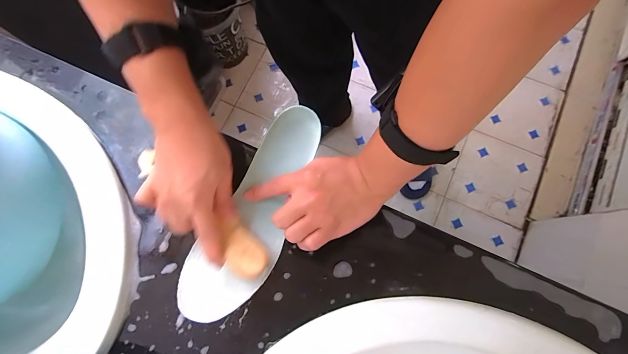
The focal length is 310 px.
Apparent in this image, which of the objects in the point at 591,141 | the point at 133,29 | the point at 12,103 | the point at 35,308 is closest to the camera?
the point at 133,29

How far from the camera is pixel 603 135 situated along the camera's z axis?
1116 mm

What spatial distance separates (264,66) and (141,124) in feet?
3.173

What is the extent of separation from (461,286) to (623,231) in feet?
2.490

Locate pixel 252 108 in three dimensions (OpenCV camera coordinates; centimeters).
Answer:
(-24.9, -27.7, 125.1)

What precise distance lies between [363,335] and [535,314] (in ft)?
0.626

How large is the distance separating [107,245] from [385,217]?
32.7cm

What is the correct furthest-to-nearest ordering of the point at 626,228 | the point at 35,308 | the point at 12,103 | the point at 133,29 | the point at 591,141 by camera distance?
the point at 591,141 → the point at 626,228 → the point at 12,103 → the point at 35,308 → the point at 133,29

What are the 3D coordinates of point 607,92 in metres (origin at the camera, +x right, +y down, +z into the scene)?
(1.095, -0.314, 1.148)

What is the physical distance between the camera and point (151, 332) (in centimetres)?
34.4

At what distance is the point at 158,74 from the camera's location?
0.905 ft

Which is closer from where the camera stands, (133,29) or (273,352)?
(133,29)

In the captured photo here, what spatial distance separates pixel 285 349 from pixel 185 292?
12.6 cm

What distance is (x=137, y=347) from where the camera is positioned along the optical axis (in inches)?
13.42

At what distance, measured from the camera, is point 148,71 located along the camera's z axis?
0.273 m

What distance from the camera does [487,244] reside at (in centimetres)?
109.0

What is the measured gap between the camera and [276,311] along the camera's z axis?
0.345 meters

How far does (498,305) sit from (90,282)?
45.7cm

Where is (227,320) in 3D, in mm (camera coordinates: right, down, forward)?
(-96, 161, 344)

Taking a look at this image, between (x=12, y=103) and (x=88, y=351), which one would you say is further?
(x=12, y=103)

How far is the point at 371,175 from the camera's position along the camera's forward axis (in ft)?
1.076

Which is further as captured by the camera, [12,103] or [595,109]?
[595,109]

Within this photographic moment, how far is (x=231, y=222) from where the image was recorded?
34.2 cm
